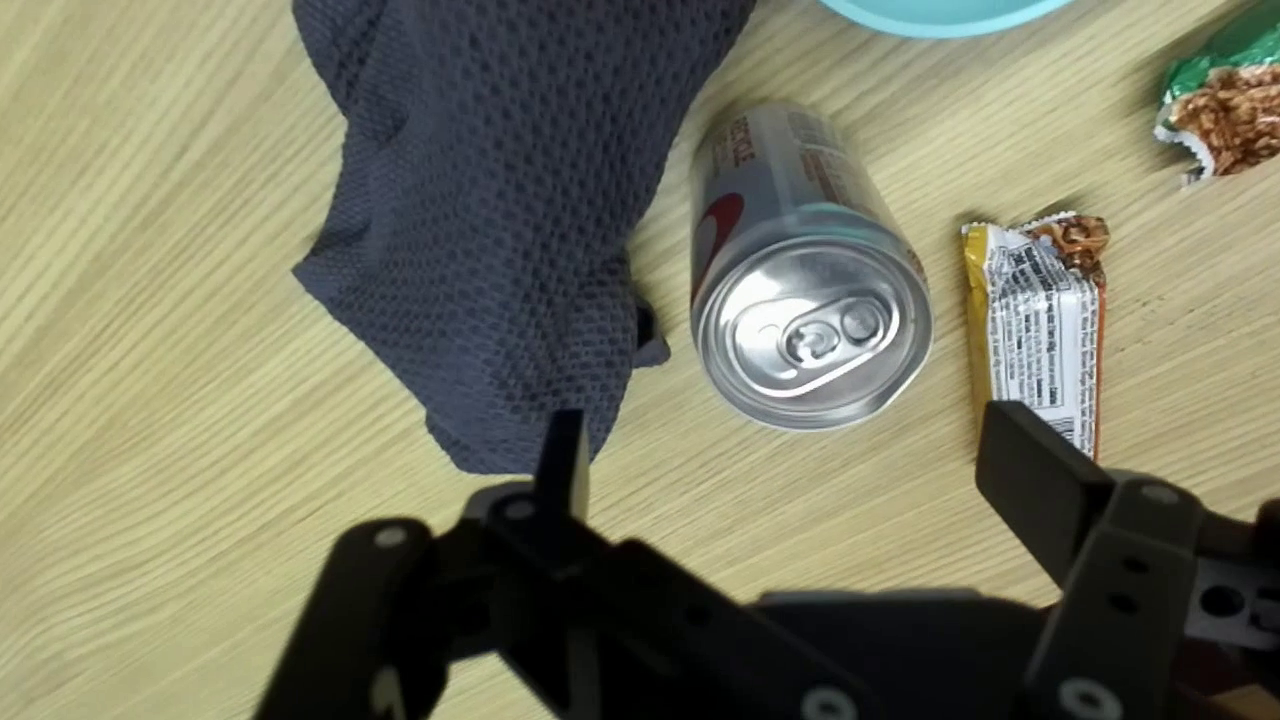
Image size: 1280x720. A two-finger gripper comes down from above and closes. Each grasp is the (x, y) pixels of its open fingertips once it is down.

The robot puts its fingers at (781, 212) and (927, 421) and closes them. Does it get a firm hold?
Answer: No

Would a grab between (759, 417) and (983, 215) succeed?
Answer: Yes

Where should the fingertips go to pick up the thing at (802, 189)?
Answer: [[658, 320], [948, 233]]

